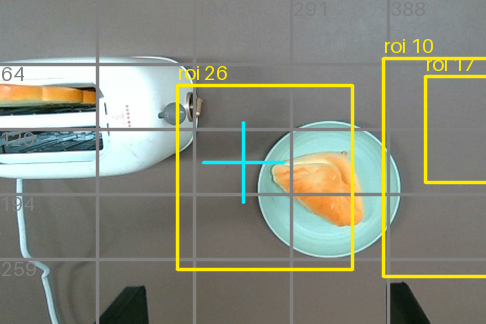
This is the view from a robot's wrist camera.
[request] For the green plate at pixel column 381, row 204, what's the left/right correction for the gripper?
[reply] right: 130 mm
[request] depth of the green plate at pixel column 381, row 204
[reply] 582 mm
